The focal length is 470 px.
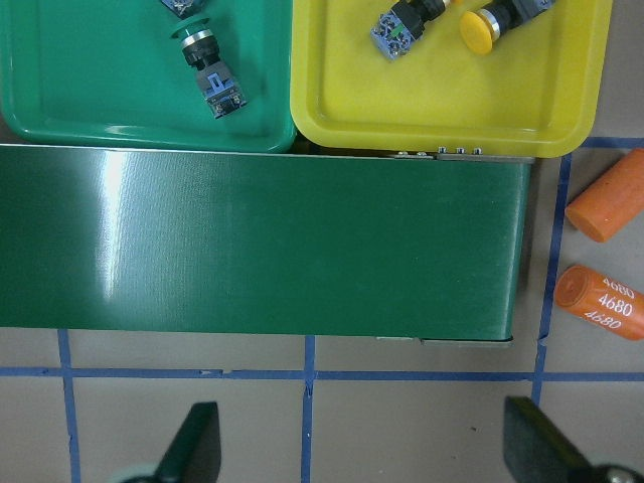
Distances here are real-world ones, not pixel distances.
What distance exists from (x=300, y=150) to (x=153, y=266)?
0.16m

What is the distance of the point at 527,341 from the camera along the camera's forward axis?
0.48 m

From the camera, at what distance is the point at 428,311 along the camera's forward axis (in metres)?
0.40

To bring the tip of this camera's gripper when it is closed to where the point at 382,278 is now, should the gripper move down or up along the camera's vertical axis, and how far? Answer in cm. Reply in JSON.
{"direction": "up", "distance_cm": 2.7}

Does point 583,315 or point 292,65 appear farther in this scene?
point 583,315

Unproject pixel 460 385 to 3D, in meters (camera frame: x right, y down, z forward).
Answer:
(0.143, 0.151, 0.491)

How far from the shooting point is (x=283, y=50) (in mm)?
410

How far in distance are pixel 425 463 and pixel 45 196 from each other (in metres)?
0.45

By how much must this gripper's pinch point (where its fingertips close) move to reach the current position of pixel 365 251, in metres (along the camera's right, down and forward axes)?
(0.023, -0.050, 0.224)

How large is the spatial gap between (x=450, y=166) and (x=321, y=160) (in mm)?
103

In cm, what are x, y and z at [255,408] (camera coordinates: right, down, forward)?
(-7.2, 17.4, 49.0)

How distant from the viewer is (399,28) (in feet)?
1.27

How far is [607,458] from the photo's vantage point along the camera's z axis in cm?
51.6

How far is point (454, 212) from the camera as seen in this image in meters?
0.38

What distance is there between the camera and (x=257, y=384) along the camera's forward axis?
1.590 ft

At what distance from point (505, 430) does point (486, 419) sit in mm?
396

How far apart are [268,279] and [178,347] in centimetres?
15.4

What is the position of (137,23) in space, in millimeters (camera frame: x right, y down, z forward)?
(-164, -191, 409)

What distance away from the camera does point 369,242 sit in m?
0.38

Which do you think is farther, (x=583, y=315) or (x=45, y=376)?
(x=45, y=376)

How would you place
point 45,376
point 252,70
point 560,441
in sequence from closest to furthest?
point 560,441, point 252,70, point 45,376

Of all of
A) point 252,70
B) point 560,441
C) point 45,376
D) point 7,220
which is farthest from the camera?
point 45,376

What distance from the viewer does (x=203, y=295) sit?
388mm

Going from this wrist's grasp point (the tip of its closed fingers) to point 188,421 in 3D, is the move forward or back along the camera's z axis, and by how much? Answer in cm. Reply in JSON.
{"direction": "back", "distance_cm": 2.9}

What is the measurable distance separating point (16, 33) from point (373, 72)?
0.31 metres

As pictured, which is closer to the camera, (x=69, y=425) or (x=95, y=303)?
(x=95, y=303)

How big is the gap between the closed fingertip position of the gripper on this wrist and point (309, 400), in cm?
34.7
